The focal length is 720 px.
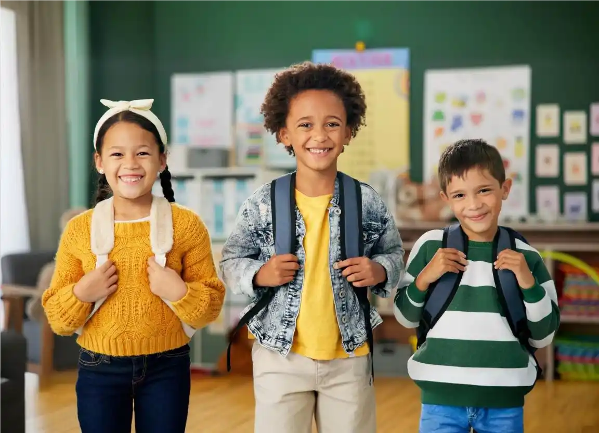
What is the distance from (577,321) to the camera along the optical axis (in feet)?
15.0

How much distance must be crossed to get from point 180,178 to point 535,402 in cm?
250

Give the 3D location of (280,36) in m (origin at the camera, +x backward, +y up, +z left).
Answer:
(-5.30, 1.33, 0.14)

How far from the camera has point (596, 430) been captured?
3.36 meters

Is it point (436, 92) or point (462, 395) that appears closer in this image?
point (462, 395)

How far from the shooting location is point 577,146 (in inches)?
190

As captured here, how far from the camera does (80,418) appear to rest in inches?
62.5

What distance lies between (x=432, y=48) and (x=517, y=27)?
58 centimetres

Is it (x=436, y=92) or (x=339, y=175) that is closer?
(x=339, y=175)

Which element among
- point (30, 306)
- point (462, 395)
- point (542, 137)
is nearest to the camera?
point (462, 395)

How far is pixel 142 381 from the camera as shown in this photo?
5.23ft

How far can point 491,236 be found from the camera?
5.57 ft

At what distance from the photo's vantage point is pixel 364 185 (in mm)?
1730

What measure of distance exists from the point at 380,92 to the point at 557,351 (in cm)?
208

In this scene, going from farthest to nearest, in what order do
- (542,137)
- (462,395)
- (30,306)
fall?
1. (542,137)
2. (30,306)
3. (462,395)

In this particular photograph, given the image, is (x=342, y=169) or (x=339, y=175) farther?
(x=342, y=169)

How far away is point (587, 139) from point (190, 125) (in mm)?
2816

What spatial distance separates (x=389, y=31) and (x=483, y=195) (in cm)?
364

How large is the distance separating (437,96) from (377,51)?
530 millimetres

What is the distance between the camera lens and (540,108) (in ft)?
15.9

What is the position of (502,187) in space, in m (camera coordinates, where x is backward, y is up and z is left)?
(-1.70, 0.07, -0.48)

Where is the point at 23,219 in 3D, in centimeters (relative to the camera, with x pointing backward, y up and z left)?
(-462, -2, 177)

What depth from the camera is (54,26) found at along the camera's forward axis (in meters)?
4.79
